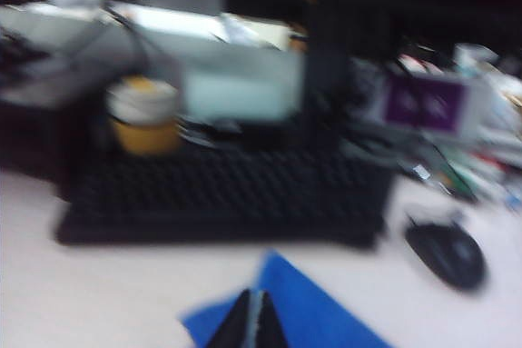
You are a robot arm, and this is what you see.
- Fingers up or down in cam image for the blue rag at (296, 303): Down.
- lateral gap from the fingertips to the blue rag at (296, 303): 0.008 m to the right.
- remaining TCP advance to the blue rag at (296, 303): 0.186 m.
